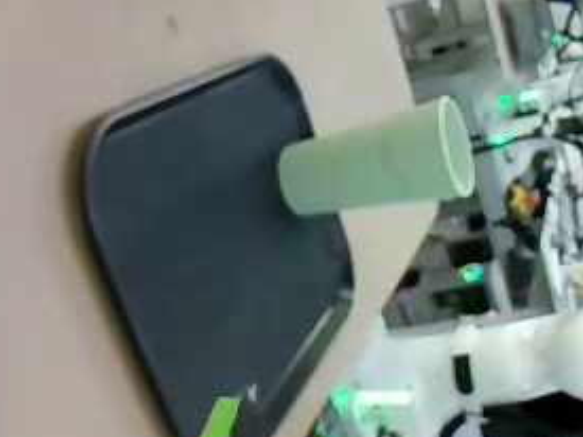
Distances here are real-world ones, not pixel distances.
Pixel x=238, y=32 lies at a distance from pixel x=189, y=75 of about 100 millimetres.
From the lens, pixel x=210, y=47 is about 626 millimetres away.
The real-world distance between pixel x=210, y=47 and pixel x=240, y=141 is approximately 81 millimetres.
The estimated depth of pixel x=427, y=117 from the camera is 620 millimetres.
